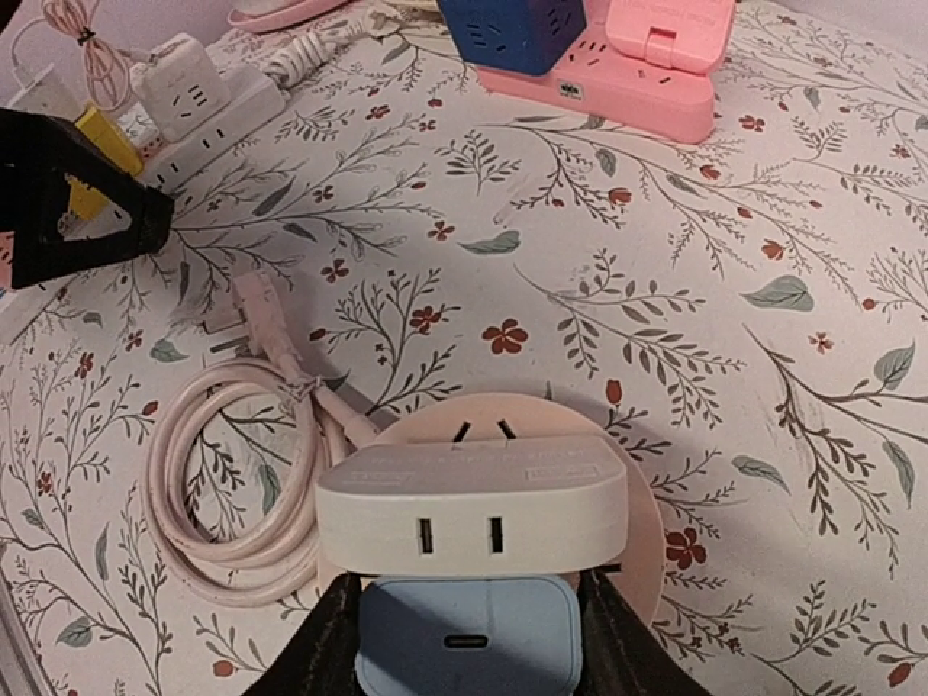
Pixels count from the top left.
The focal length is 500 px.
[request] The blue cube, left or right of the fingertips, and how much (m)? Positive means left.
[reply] -0.029
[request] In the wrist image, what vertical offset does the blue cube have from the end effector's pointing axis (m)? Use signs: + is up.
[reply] +0.137
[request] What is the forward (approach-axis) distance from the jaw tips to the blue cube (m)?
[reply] 0.200
